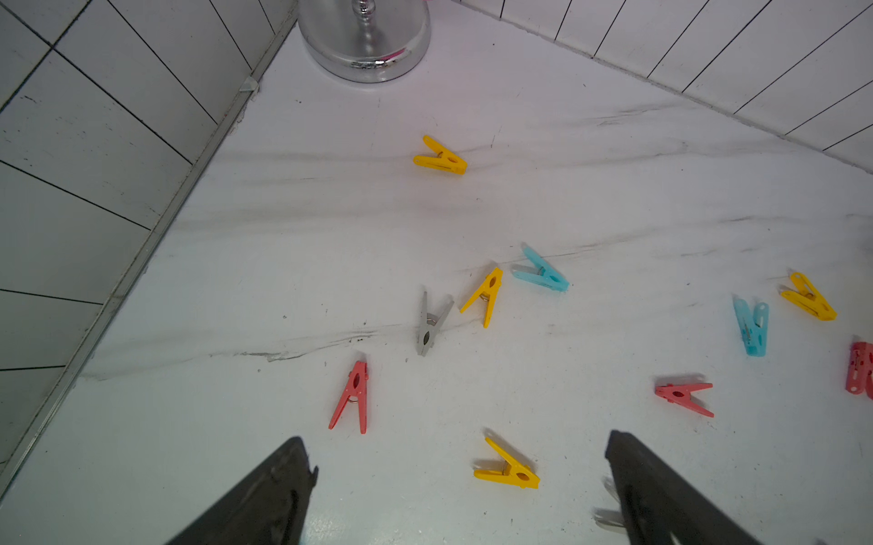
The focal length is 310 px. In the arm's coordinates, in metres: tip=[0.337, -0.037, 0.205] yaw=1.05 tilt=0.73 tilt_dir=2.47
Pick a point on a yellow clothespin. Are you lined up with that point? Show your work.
Yellow clothespin: at (509, 466)
Going straight down, the gripper lands at: (420, 386)
Gap right in the image ≈ 0.079 m
Gap up in the image ≈ -0.063 m
Image right, in the arm's axes = (cos(yaw), sin(yaw)) = (cos(1.05), sin(1.05)) = (0.498, 0.867)
Image up, in the arm's axes = (-sin(yaw), cos(yaw)) = (-0.867, 0.498)
Move = gap right × image right + gap up × image up = 0.079 × (0.498, 0.867) + (-0.063) × (-0.867, 0.498) = (0.094, 0.037) m
Goal = tip + move = (0.337, -0.037) + (0.094, 0.037) = (0.431, 0.000) m
Distance to move = √(0.094² + 0.037²) = 0.101 m
Lined up (within 0.02 m)? 0.101 ≥ 0.02, so no
